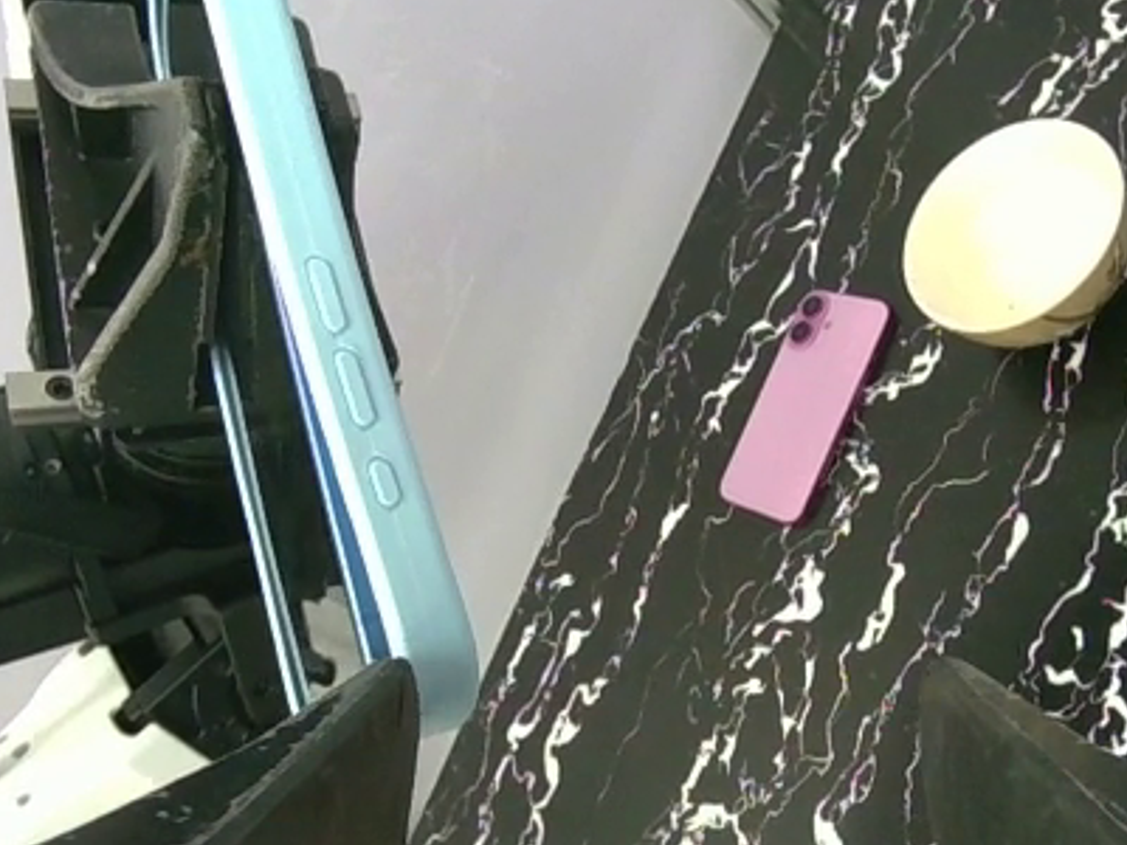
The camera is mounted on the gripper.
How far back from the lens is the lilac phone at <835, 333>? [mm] 682 mm.
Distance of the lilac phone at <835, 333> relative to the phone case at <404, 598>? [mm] 571 mm.
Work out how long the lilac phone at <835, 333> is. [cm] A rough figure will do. 14 cm.
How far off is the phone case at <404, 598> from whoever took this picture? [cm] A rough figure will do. 14 cm.
